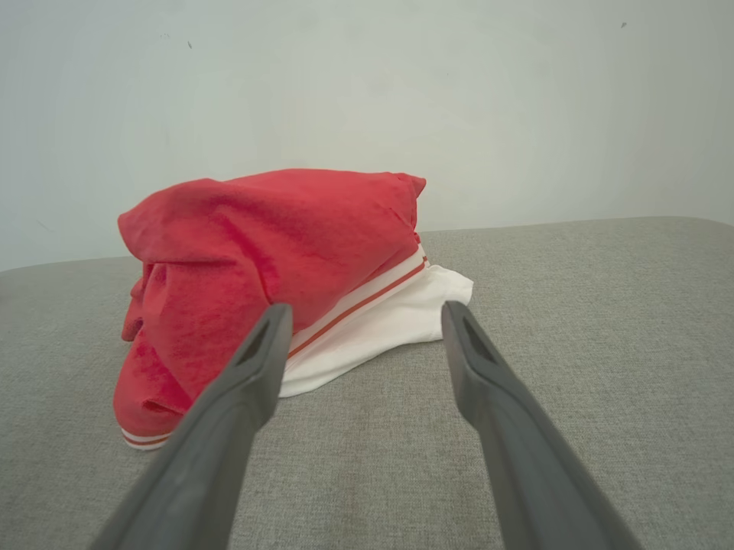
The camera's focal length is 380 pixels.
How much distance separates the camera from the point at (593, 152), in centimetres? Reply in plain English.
Relative to the camera, the point at (593, 152) sits at a depth of 54.0cm.
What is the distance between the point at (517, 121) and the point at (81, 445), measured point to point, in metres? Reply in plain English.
In the real scene, the point at (517, 121) and the point at (81, 445) are separated by 0.597m, point to point.
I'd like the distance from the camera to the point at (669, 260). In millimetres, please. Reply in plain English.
From the viewpoint of this photo, the point at (669, 260) is 323mm away.
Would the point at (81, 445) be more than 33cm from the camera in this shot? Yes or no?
no
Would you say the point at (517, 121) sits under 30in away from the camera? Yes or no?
yes
